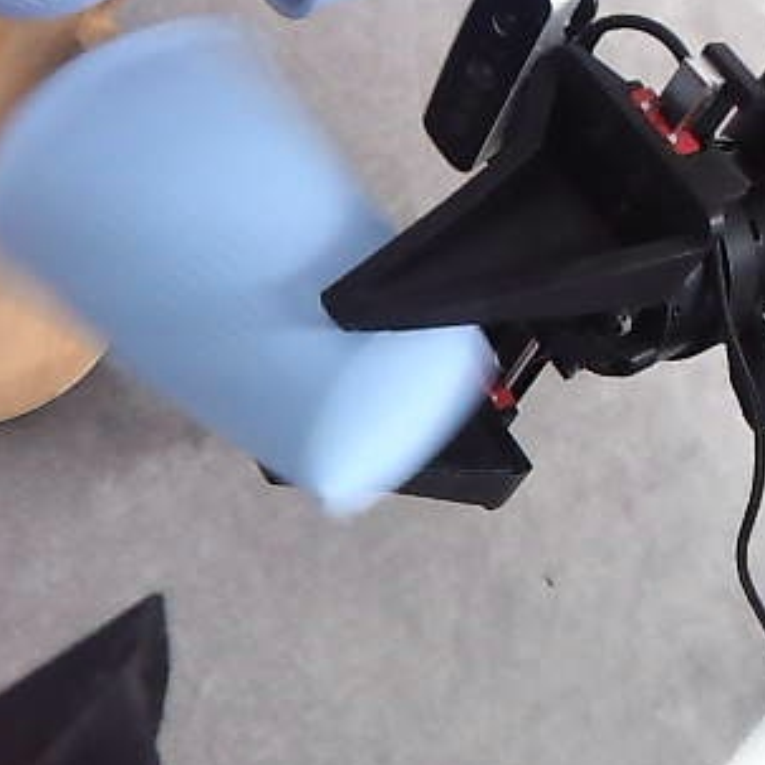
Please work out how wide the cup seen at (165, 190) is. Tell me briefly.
0.069 m or so.

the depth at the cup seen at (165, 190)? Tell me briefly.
Estimated at 0.252 m.

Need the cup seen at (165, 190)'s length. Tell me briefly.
Looks like 0.120 m.

